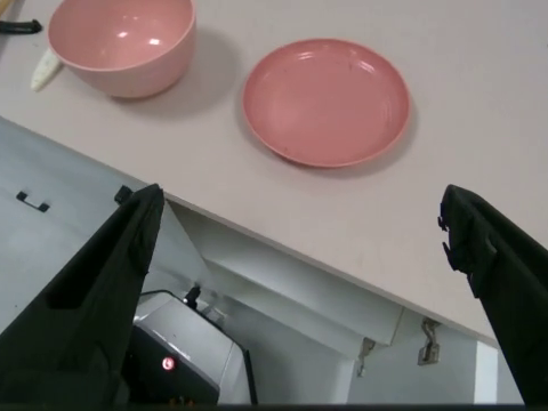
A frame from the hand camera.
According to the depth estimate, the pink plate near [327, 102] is 0.392m from the camera.
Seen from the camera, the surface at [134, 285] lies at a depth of 0.102m.
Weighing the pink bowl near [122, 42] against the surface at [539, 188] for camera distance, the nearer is the surface at [539, 188].
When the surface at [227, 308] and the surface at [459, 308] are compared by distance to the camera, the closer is the surface at [459, 308].
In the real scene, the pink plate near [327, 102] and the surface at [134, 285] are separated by 0.331m, point to point.
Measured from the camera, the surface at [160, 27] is 0.411m away.
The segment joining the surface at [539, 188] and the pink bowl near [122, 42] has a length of 0.452m.
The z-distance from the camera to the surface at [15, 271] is 1.146m.
